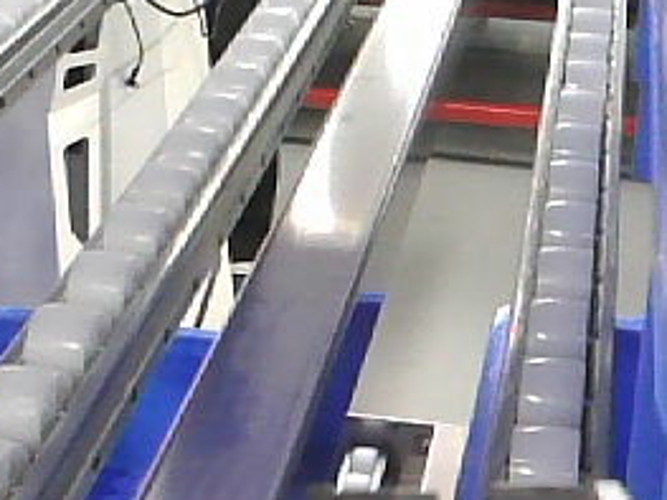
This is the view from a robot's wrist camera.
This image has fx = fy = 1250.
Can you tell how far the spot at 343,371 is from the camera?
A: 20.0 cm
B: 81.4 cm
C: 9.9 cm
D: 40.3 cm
D: 40.3 cm
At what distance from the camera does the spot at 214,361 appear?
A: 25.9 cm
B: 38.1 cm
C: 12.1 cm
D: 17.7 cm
B: 38.1 cm
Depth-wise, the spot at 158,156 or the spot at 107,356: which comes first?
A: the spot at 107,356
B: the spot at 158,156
A: the spot at 107,356
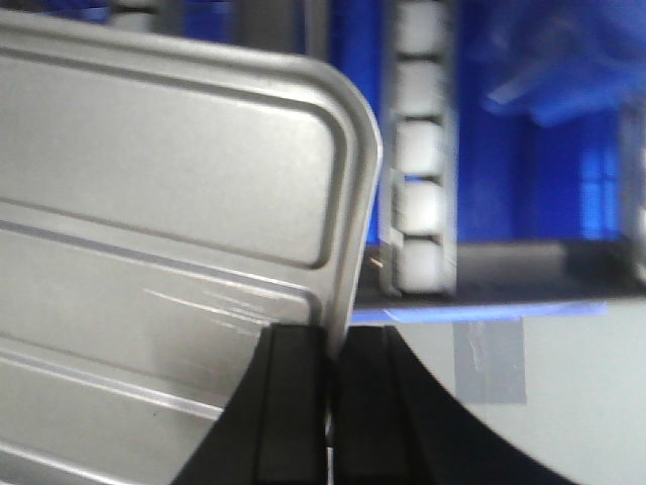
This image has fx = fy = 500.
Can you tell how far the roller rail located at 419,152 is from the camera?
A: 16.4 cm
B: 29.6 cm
B: 29.6 cm
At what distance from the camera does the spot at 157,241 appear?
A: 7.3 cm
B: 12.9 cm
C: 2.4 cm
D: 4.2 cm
B: 12.9 cm
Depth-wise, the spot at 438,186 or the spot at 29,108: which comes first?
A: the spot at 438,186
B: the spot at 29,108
B: the spot at 29,108
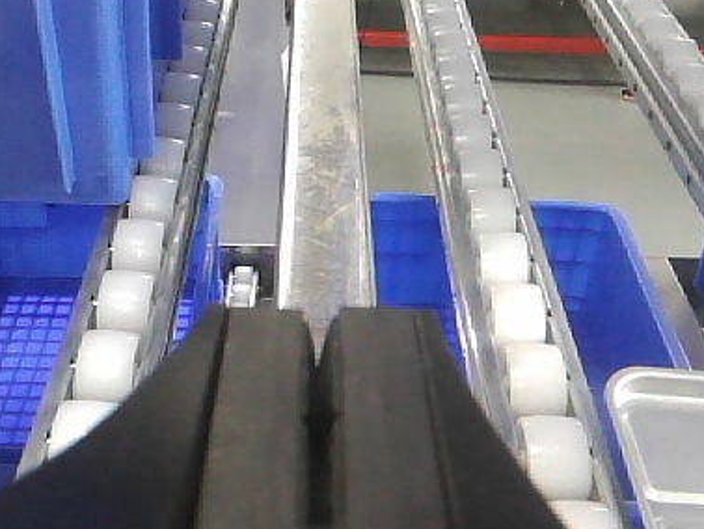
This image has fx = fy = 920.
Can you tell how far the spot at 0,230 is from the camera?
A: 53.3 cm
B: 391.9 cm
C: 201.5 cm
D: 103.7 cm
D: 103.7 cm
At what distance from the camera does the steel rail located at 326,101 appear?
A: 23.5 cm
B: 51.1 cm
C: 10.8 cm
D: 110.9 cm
B: 51.1 cm
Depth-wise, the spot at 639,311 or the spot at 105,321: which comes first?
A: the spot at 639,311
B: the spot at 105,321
B: the spot at 105,321
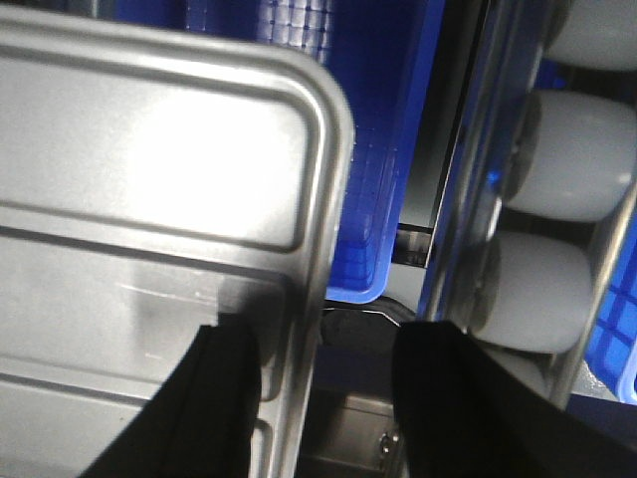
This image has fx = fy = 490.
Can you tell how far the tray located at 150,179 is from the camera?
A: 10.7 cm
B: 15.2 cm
A: 10.7 cm
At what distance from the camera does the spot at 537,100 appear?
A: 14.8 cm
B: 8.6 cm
B: 8.6 cm
